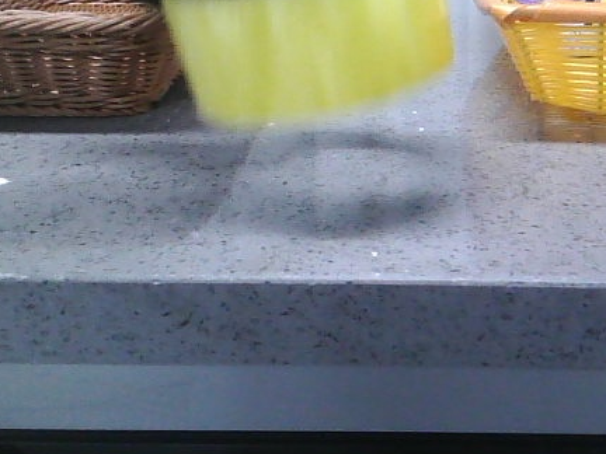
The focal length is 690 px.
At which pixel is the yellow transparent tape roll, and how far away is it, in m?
(284, 51), 0.232 m
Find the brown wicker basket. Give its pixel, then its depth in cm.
(32, 30), 34.8 cm
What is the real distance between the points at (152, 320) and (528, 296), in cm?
14.0
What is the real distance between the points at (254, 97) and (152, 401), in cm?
14.8
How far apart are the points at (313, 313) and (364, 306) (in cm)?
1.9
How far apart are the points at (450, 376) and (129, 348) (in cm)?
12.9
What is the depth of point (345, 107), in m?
0.24
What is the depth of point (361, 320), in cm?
25.7
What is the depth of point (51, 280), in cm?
25.4
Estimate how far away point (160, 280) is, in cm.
25.3
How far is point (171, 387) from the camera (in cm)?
29.5
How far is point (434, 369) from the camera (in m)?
0.29
